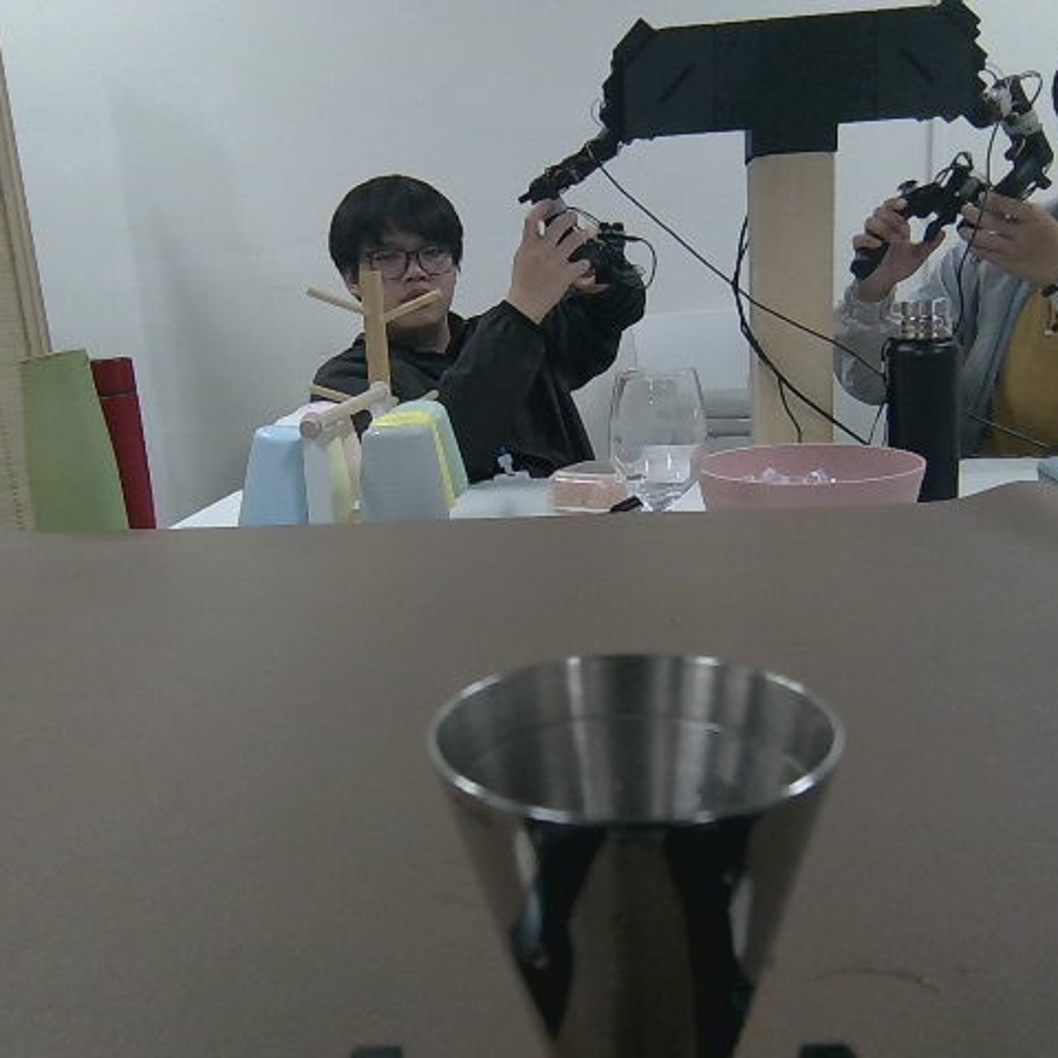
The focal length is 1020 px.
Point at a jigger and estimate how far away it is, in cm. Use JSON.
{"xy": [635, 792], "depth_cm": 13.6}
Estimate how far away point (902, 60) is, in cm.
117.6
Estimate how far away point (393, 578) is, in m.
0.61
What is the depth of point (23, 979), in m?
0.26
